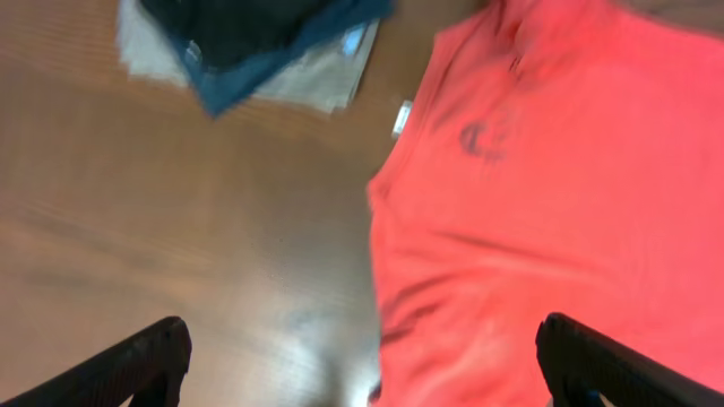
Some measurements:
So how far away from us is the spot at (77, 29) in this picture, in inches?
18.4 inches
Can you tell how far the spot at (25, 199) is from the camera, in inches?
18.1 inches
Tell me the distance between the camera and the spot at (503, 232). (in inches)
16.8 inches
Would the spot at (586, 36) be more than 13 inches from the camera in this shot?
yes
What's the as-the-crow-flies distance from the spot at (77, 29) to the spot at (503, 232), in inches?
23.3 inches
What's the distance between the spot at (267, 164) and the spot at (25, 199), in inches?
12.4 inches
distance camera the spot at (602, 320)
(in inches)
16.4 inches
What's the range from the camera to the spot at (267, 164), in inches?
17.6 inches
